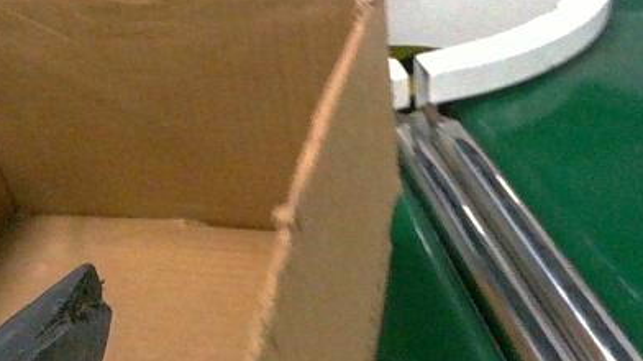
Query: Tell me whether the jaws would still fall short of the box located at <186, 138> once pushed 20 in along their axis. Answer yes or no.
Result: No.
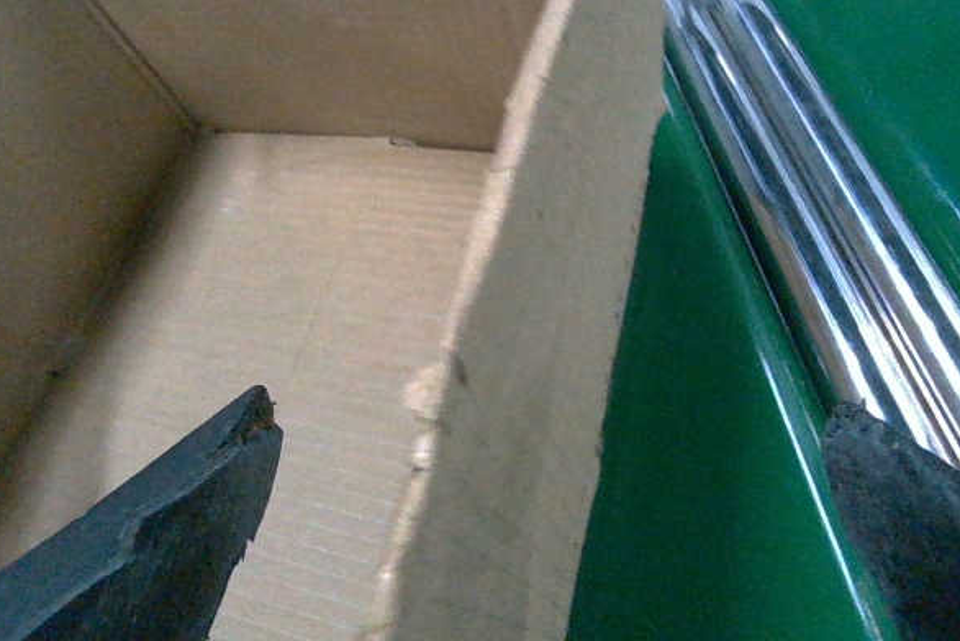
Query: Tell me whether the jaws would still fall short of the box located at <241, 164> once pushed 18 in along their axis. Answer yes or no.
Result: No.
